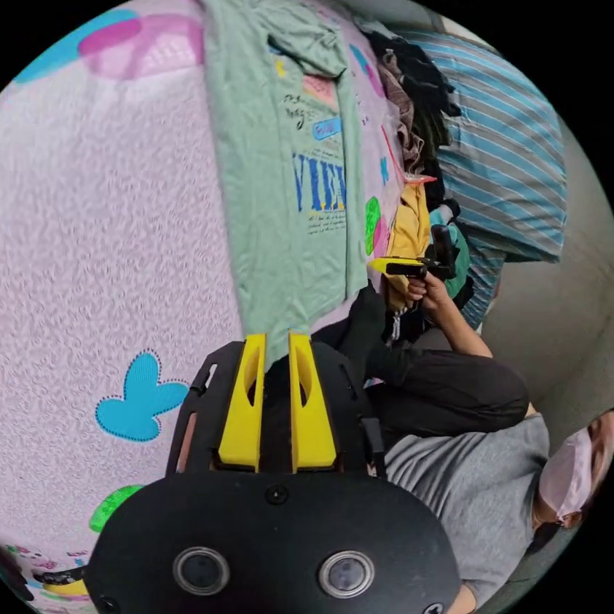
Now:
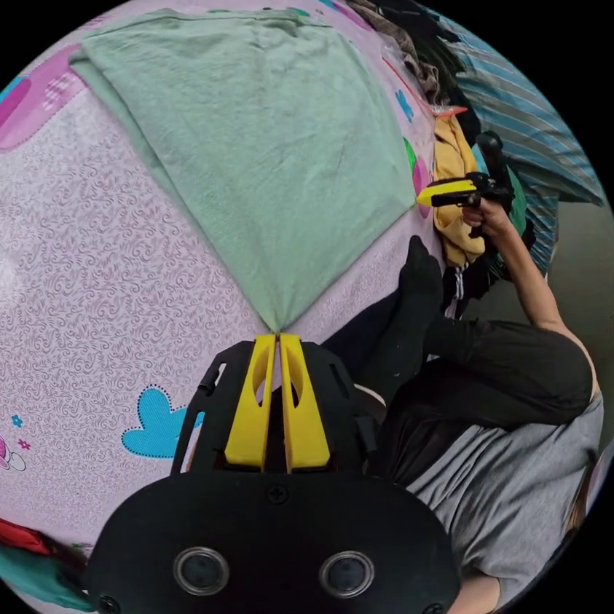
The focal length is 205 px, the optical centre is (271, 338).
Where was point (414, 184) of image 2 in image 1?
[374, 237]
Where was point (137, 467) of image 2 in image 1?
[101, 449]
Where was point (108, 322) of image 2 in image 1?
[133, 272]
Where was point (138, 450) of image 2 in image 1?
[109, 426]
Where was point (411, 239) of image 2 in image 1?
[363, 281]
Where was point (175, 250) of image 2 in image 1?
[209, 234]
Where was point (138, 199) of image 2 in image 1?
[196, 182]
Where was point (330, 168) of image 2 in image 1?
[321, 212]
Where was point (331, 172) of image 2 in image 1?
[321, 215]
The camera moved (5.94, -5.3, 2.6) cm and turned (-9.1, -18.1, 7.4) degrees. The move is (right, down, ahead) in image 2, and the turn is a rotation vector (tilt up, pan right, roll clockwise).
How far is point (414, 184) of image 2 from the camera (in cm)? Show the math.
Match in image 1: (374, 237)
Lens distortion: too large to triangulate
Depth ≈ 29.2 cm
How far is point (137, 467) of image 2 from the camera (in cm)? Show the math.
Match in image 1: (101, 449)
Lens distortion: too large to triangulate
Depth ≈ 18.9 cm
